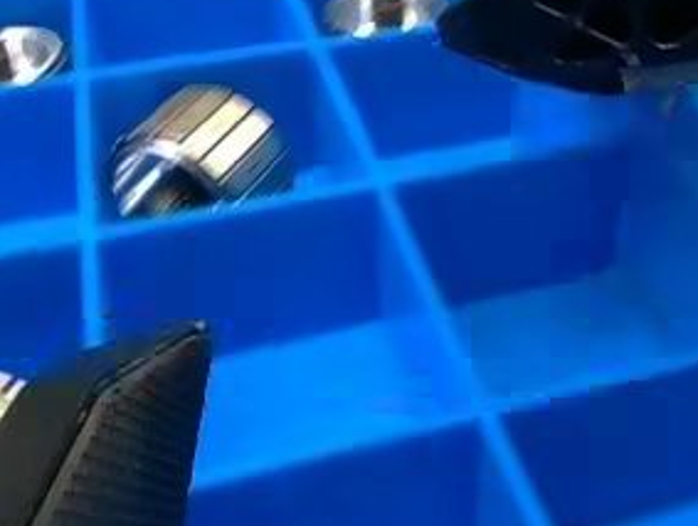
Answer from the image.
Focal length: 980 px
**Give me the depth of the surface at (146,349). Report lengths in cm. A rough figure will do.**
9 cm from the camera.

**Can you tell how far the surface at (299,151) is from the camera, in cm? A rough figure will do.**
About 22 cm from the camera.

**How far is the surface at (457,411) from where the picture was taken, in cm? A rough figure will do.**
It's roughly 14 cm from the lens.

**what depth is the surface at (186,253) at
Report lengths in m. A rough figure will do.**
About 0.18 m from the camera.

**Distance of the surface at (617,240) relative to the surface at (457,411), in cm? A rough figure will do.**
8 cm or so.

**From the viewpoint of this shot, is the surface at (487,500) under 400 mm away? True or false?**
True.

